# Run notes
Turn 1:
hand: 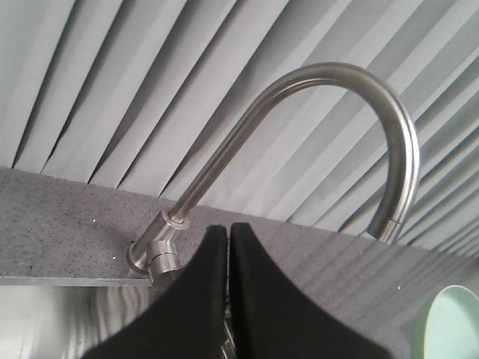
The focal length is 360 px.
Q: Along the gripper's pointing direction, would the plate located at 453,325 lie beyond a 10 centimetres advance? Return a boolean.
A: true
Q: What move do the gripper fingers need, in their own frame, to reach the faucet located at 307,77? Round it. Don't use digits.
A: right eight centimetres, then up two centimetres, then forward twenty-eight centimetres
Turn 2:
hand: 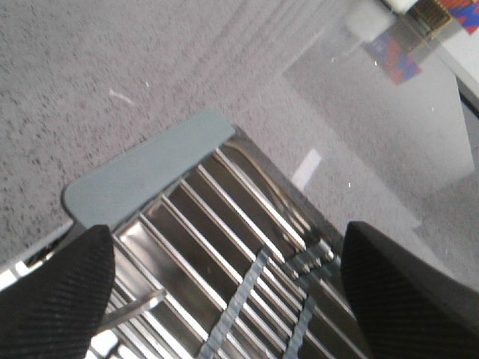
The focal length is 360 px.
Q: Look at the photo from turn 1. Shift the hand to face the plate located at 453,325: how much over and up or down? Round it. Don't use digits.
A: right twenty-seven centimetres, then down twenty-seven centimetres
